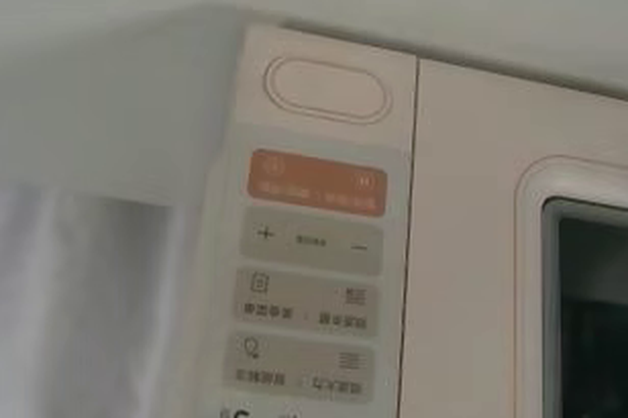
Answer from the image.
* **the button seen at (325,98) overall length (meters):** 0.055
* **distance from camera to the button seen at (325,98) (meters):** 0.356
